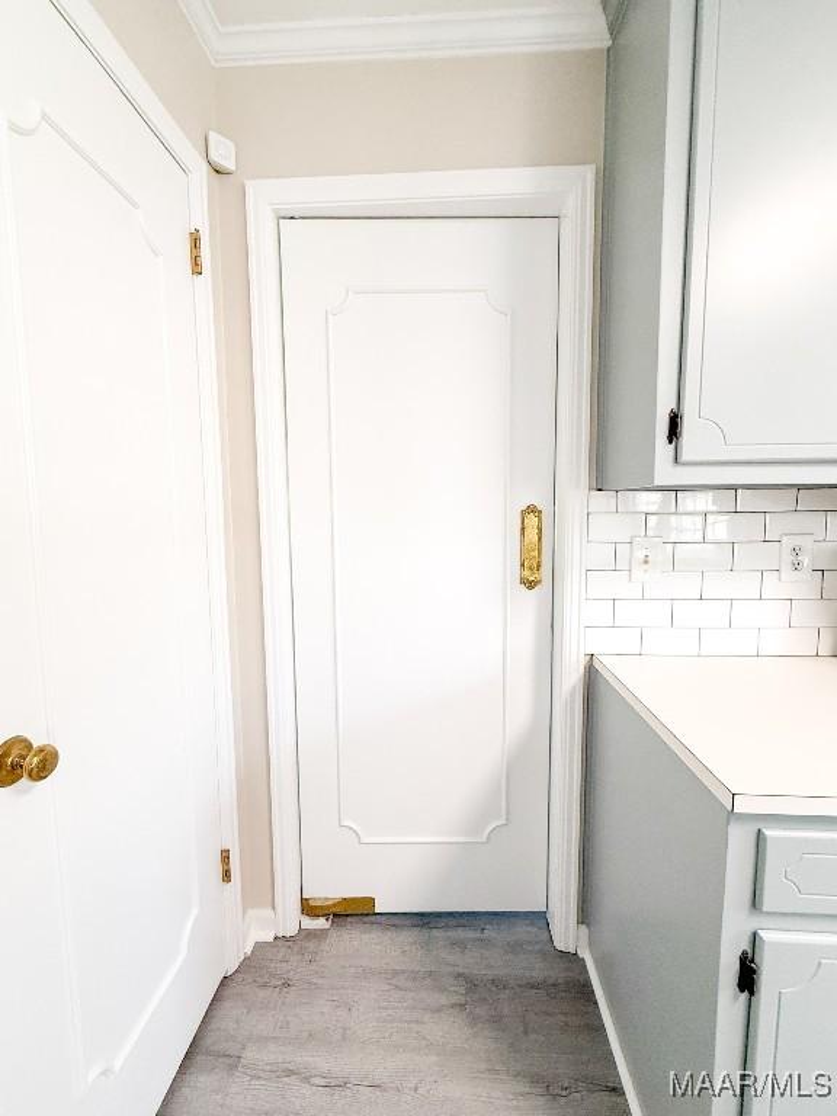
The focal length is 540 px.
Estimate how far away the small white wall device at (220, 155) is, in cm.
131.7
